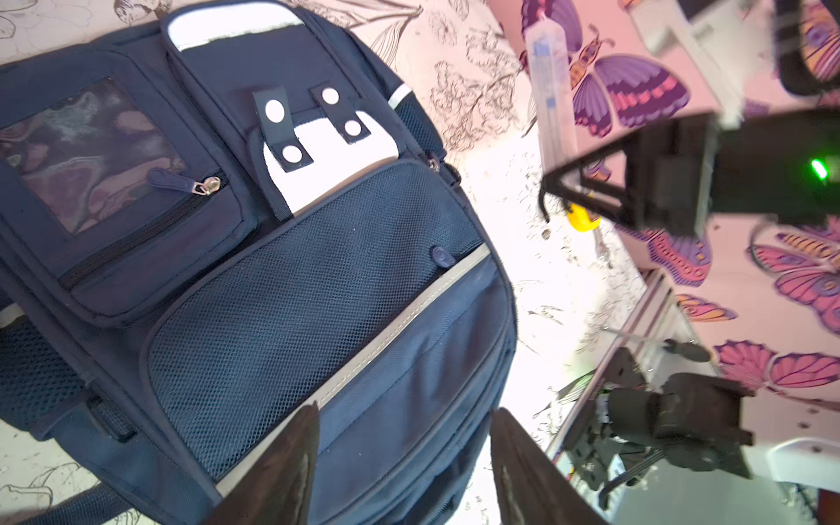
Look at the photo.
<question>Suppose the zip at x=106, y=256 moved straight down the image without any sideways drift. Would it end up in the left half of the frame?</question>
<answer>Yes.</answer>
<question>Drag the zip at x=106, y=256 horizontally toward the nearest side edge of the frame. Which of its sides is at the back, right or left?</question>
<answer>Right.</answer>
